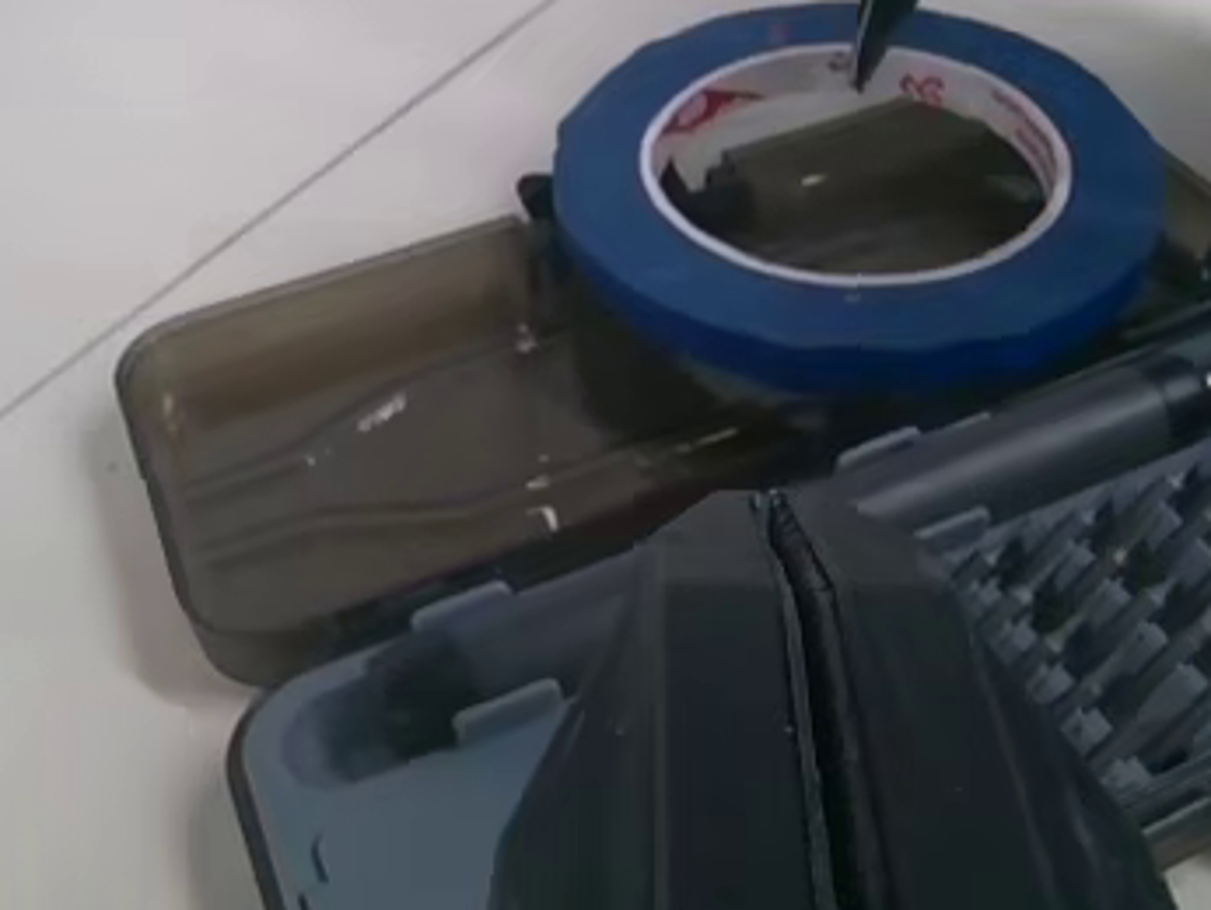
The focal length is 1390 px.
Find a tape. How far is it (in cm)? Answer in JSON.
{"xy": [1009, 309], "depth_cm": 22.1}
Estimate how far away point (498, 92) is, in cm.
31.7
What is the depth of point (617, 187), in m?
0.247
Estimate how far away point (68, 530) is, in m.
0.231
